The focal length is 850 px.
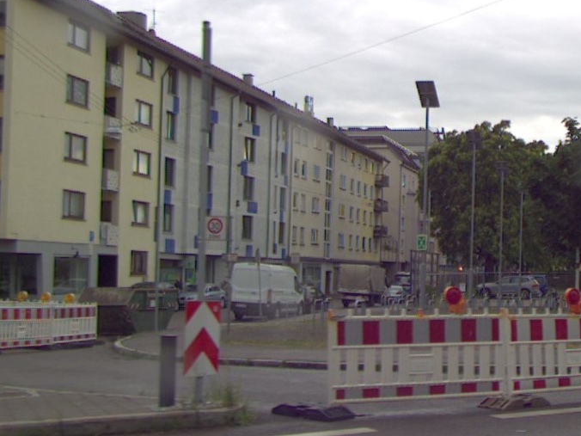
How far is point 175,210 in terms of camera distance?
2142 inches

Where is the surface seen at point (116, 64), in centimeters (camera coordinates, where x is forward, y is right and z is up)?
(4858, -932, 805)

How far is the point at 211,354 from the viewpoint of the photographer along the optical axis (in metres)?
9.02

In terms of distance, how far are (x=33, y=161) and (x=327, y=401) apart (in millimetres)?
35531

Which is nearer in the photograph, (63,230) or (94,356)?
(94,356)

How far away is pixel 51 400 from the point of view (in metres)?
9.28

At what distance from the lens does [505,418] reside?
957 cm

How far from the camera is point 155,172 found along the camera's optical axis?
52.0m

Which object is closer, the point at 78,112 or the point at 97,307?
the point at 97,307

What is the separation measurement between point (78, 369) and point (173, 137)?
40527mm

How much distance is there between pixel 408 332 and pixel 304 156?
6587cm

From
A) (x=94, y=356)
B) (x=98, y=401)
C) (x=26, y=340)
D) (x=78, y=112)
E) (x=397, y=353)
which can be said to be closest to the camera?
(x=98, y=401)

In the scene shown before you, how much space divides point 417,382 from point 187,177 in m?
46.6

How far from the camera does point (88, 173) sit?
151 feet

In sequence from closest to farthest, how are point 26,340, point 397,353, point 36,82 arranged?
point 397,353 < point 26,340 < point 36,82

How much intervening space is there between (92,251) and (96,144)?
5.41 metres

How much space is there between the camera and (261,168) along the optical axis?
6368cm

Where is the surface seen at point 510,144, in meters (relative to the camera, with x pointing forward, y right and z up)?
(74.74, 19.92, 6.35)

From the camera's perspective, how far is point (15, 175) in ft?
134

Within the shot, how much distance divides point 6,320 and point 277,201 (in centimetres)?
4877

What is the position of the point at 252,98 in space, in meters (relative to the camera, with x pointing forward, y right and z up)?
(62.98, -2.57, 8.33)

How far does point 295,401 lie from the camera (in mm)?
9227

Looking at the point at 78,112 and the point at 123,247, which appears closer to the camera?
the point at 78,112
